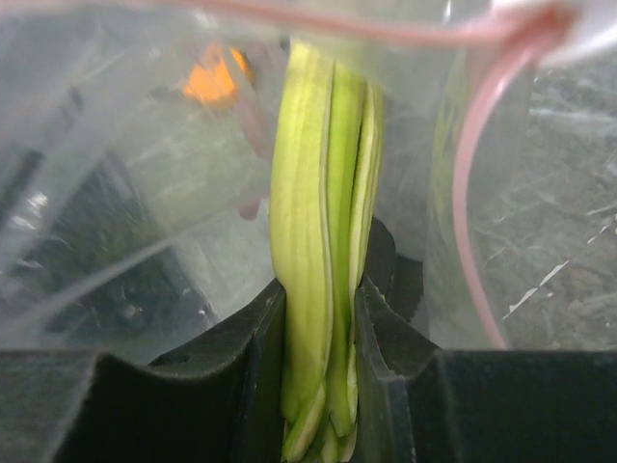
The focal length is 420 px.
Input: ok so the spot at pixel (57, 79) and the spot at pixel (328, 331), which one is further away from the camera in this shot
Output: the spot at pixel (57, 79)
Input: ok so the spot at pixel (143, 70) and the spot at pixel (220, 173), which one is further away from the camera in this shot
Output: the spot at pixel (143, 70)
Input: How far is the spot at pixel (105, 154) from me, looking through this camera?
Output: approx. 43.2 cm
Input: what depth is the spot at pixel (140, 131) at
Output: approx. 42.6 cm
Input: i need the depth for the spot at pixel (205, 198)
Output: approx. 37.8 cm
